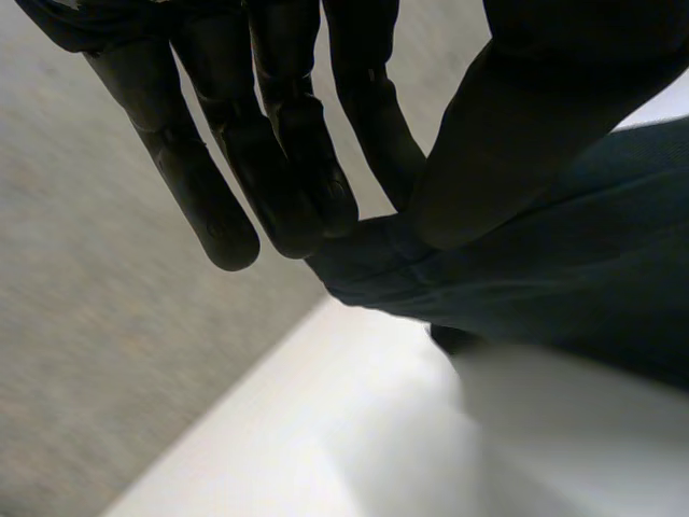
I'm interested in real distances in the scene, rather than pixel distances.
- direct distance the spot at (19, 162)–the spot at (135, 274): 0.196 meters.
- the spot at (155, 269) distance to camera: 0.601 meters.
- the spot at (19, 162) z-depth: 0.535 meters.
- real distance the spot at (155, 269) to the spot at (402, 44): 0.542 meters.
